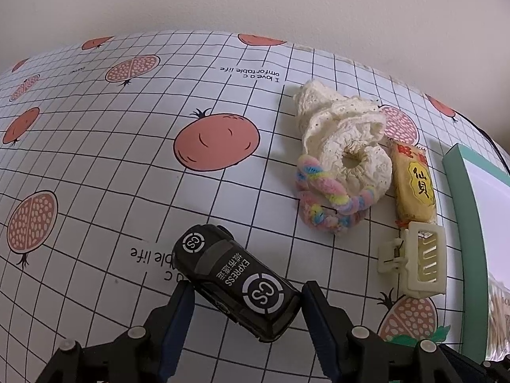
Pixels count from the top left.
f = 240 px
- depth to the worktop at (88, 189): 17 centimeters.
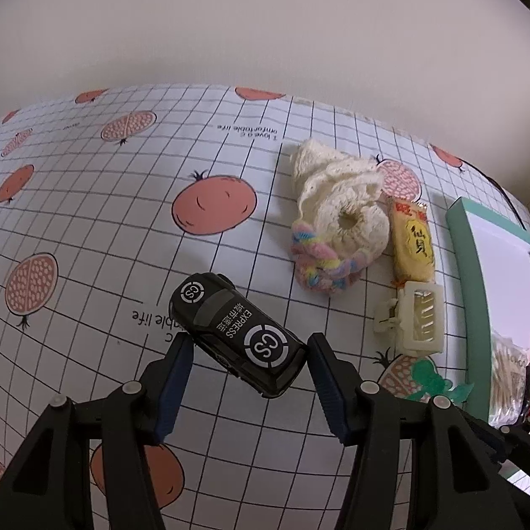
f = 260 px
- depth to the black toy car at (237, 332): 10 centimeters.
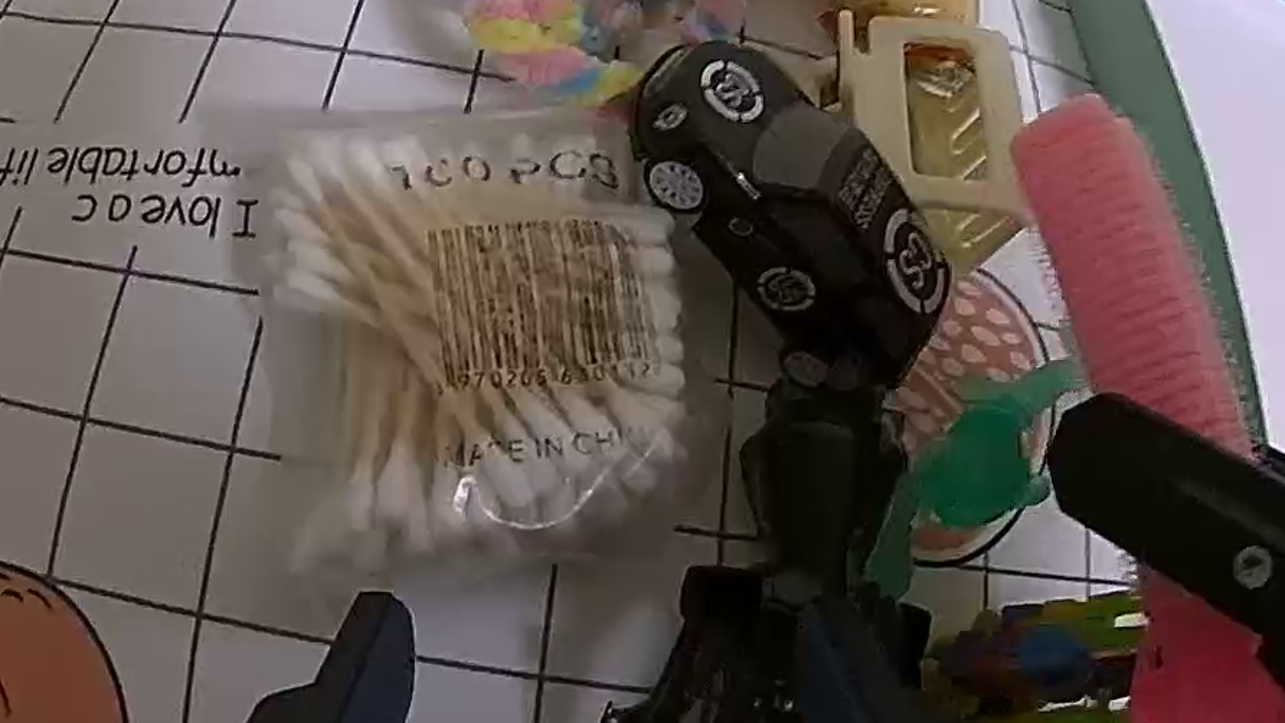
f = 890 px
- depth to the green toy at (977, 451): 15 centimeters.
